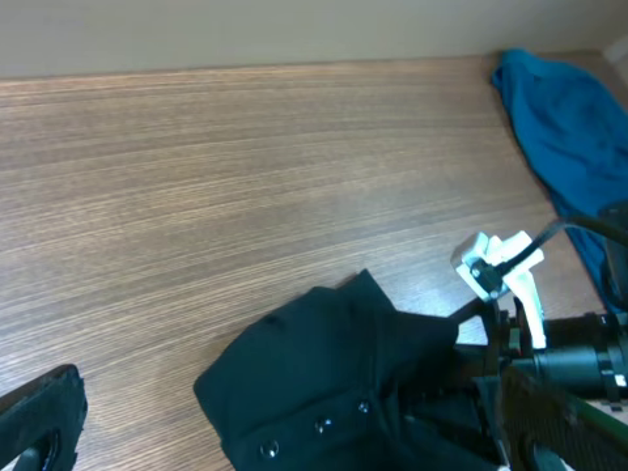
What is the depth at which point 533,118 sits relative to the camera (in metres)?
0.598

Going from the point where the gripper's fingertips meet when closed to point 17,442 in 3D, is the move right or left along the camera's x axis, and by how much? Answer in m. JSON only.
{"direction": "left", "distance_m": 0.046}

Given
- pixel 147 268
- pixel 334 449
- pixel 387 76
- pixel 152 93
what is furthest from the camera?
pixel 387 76

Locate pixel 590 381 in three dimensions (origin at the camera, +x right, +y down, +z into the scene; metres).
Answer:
(0.167, 0.088, 0.261)

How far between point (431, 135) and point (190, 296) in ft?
1.171

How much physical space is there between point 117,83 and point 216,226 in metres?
0.182

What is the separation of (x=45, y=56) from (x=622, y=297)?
19.18 inches

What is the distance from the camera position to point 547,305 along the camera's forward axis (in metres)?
0.481

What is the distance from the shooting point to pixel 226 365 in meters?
0.323

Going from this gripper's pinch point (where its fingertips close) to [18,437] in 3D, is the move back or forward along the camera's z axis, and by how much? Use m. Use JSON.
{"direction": "back", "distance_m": 0.024}

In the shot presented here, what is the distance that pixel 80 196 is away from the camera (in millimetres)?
351

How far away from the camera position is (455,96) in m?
0.588

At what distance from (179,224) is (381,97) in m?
0.306

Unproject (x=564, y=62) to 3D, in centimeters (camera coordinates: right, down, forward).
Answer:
(42.6, -29.6, 73.8)

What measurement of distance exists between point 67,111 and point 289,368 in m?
0.306

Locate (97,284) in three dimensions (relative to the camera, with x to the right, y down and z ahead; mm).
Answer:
(-171, 39, 327)

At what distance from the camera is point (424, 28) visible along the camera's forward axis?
54.0 centimetres

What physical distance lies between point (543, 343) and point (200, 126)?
0.349 metres

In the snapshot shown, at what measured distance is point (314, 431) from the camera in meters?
0.320

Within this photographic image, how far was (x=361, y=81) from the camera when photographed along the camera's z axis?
535 mm

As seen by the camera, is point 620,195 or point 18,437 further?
point 620,195

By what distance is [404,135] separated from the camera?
520 millimetres

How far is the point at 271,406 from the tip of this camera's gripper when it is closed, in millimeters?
243

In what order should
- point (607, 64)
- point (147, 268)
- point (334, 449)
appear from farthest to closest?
point (607, 64) → point (147, 268) → point (334, 449)

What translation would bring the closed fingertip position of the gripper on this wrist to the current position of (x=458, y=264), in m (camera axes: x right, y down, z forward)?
(0.105, -0.013, 0.203)

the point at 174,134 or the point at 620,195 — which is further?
the point at 620,195

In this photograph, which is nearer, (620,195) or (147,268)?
(147,268)
